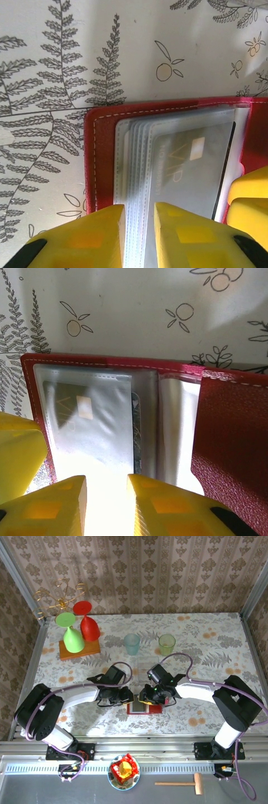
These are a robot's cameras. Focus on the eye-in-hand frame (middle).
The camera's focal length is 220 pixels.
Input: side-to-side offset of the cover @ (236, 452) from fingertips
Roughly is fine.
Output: 4 centimetres right
